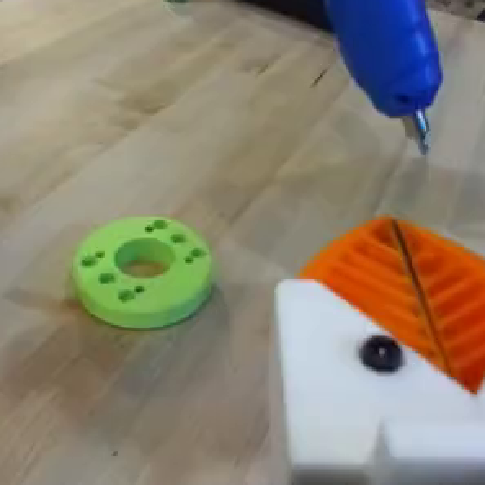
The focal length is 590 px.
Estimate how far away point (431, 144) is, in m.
0.577
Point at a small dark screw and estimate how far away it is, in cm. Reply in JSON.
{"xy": [379, 350], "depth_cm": 11.3}
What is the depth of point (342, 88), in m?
0.652
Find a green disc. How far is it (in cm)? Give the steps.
Location: (141, 268)
Edges: (72, 273), (211, 273)
Apparent size = 211 − 72 = 139 px
True size ≈ 8.4 cm
Depth = focal length × true size ÷ apparent size = 590 × 8.4 ÷ 139 = 35.7 cm
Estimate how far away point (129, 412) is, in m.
0.312
